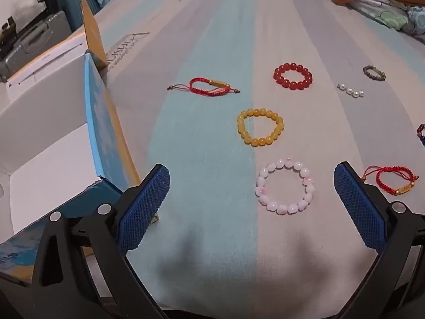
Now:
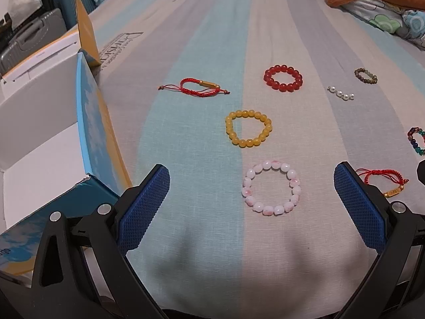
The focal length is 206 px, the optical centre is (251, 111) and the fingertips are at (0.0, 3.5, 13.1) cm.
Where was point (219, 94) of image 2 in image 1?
[230, 93]
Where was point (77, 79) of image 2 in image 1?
[86, 80]
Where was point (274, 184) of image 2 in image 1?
[288, 183]
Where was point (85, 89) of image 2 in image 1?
[94, 90]
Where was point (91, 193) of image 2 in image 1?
[102, 195]
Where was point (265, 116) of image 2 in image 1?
[277, 114]
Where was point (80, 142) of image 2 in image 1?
[91, 144]
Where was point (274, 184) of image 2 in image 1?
[287, 182]
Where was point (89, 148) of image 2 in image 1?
[100, 150]
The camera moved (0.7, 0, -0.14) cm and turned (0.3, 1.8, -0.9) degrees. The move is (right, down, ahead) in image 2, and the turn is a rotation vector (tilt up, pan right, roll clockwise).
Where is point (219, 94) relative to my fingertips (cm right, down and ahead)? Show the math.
Same point in image 1: (230, 93)
Lens distortion: small
Corrected for the turn = (230, 93) rotated by (-0.3, -1.8, 0.9) degrees = (224, 94)
Disparity in x = 224 - 219 = 5 px, too small to triangulate
Depth ≈ 34.5 cm
Right of the camera = (x - centre x) × depth / focal length = (219 - 251) × 34.5 / 206 = -5.4 cm
Down from the camera = (y - centre y) × depth / focal length = (94 - 111) × 34.5 / 206 = -2.8 cm
Offset = (right, down, depth) - fingertips = (-5.4, -2.8, 34.5) - (0.0, 3.5, 13.1) = (-5.4, -6.3, 21.4) cm
Would closing now pinch that exact spot? no
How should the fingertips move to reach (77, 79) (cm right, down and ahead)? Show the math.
Same point in image 1: (86, 80)
Lens distortion: too large to triangulate
Depth ≈ 18.2 cm
Right of the camera ≈ -21.1 cm
Down from the camera ≈ -3.9 cm
Offset = (right, down, depth) - fingertips = (-21.1, -3.9, 18.2) - (0.0, 3.5, 13.1) = (-21.1, -7.4, 5.1) cm
Would closing now pinch that exact spot? no
